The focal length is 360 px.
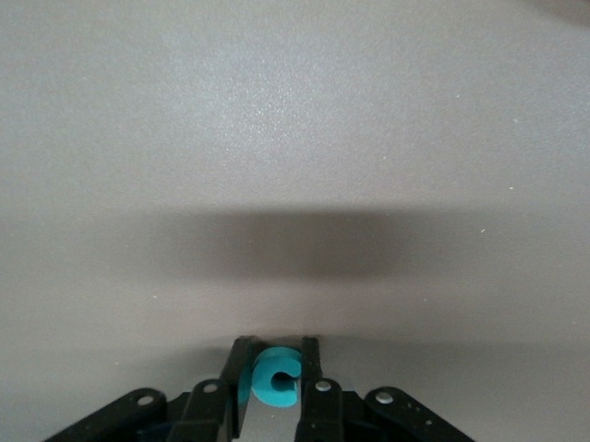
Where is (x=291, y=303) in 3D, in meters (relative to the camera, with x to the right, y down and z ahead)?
(-0.002, 0.037, 0.159)

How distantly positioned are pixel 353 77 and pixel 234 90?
0.049m

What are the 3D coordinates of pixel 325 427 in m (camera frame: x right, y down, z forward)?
(0.008, 0.052, 0.090)

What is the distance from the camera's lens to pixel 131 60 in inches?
5.73

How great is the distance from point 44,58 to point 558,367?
262 mm

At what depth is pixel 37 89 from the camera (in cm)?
14.7

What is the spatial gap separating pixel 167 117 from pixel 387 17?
0.098 metres

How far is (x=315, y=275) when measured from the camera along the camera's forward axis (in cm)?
15.8

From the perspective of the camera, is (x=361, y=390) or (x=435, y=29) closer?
(x=435, y=29)

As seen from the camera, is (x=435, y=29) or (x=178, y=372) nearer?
(x=435, y=29)

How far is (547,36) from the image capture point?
143 millimetres

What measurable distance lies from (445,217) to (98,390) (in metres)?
0.177

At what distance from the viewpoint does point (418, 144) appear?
0.490ft

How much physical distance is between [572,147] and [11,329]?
25.9 cm

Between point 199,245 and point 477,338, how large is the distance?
0.434ft

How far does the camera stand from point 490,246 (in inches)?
6.11

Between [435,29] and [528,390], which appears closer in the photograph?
[435,29]

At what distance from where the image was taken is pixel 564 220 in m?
0.153

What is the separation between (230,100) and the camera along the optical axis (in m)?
0.147

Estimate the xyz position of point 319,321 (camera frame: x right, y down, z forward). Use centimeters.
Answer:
(1.1, 4.5, 16.1)

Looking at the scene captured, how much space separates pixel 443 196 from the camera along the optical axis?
152 millimetres
